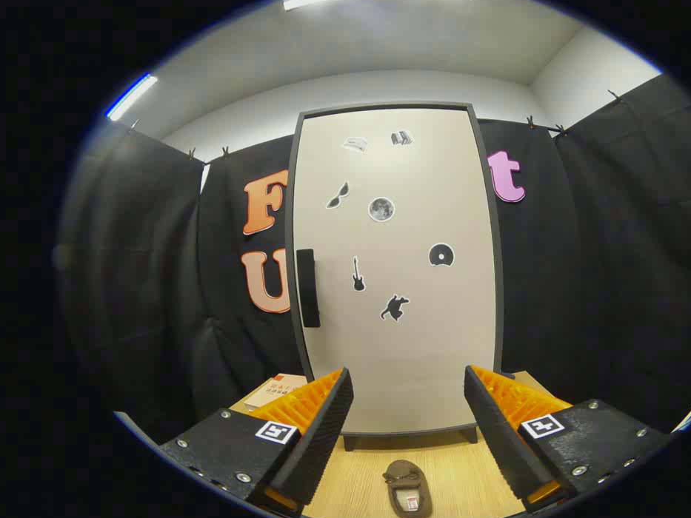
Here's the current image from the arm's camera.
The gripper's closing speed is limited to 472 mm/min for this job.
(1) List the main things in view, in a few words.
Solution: Cabinet, stickers, shoe, letters, black curtains, gripper fingers
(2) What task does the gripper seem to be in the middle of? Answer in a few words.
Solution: Possibly putting a shoe in a cabinet
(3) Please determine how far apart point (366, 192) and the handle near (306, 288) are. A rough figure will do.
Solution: ~21 cm
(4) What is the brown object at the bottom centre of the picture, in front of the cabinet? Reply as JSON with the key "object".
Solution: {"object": "shoe"}
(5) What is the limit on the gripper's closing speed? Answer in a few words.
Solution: 472 mm/min
